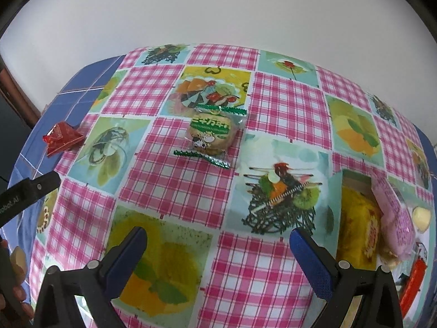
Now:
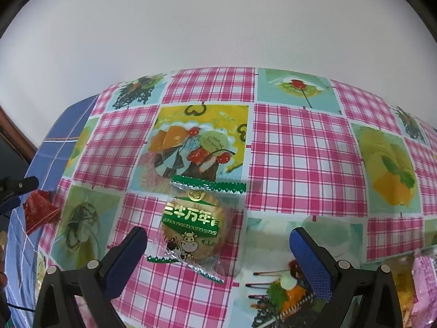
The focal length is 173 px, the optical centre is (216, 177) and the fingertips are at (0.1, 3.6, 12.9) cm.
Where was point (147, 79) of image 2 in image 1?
[172, 46]
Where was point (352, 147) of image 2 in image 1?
[322, 107]
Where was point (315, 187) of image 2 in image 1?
[292, 123]
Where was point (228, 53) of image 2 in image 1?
[234, 37]
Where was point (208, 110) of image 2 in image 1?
[222, 71]
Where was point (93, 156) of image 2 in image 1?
[124, 95]
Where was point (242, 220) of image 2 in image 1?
[242, 134]
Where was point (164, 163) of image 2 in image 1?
[189, 99]
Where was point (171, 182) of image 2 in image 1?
[196, 108]
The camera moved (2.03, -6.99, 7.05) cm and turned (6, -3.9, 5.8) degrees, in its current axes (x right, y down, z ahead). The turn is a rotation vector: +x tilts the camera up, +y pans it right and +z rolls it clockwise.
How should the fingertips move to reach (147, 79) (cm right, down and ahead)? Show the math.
In image 1: (172, 46)
Lens distortion: too large to triangulate
Estimated depth ≈ 24.7 cm
Right of the camera ≈ -12.1 cm
Down from the camera ≈ -17.0 cm
From the fingertips = (right, down, depth) - fingertips = (-12.1, -17.0, 24.7) - (0.1, 3.6, 12.9) = (-12.2, -20.6, 11.8) cm
Between the fingers? no
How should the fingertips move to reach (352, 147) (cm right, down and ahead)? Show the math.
In image 1: (322, 107)
Lens distortion: too large to triangulate
Estimated depth ≈ 14.6 cm
Right of the camera ≈ 15.1 cm
Down from the camera ≈ -3.3 cm
From the fingertips = (right, down, depth) - fingertips = (15.1, -3.3, 14.6) - (0.1, 3.6, 12.9) = (15.0, -6.9, 1.7) cm
Between the fingers? no
